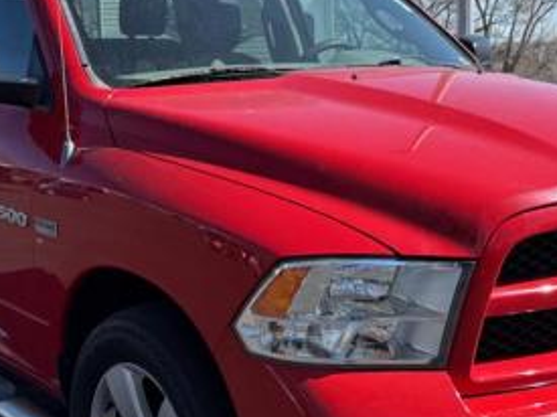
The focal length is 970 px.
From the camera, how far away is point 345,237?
2113 mm

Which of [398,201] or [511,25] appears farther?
[511,25]

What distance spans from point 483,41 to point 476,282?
2996mm

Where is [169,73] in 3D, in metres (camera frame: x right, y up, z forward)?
(-0.35, 0.43, 3.13)

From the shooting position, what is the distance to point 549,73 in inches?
1368

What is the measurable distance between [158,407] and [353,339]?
775 mm

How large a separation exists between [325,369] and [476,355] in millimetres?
346

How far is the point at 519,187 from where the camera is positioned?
2128 mm

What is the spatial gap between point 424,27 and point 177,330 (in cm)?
219

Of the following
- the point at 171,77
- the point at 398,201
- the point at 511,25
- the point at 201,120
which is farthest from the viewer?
the point at 511,25

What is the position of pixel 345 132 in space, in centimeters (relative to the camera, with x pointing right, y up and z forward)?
(17, 19, 248)

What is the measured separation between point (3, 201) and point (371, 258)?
1.56 meters

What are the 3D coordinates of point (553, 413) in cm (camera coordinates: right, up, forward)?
(60, -44, 208)

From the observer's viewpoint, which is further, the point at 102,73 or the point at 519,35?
the point at 519,35

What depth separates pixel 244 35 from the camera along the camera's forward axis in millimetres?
3485

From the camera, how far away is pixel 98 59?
3.06 m

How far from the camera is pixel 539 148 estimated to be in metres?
2.35

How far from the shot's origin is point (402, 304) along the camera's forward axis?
2.07m

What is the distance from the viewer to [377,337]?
81.9 inches

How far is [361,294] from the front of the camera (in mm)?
2083

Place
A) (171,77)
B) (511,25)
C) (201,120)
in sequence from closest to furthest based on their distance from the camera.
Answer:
(201,120)
(171,77)
(511,25)

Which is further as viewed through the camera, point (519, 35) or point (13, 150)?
point (519, 35)

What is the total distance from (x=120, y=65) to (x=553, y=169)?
4.81ft
